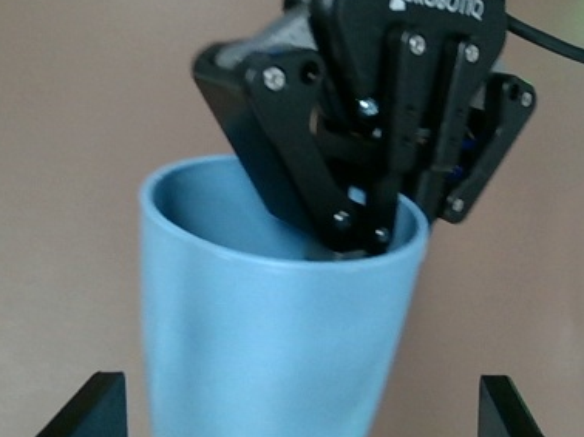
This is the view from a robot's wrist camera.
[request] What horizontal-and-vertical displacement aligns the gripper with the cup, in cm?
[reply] left: 0.9 cm, up: 1.3 cm
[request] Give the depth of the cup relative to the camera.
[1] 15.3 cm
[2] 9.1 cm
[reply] [1]
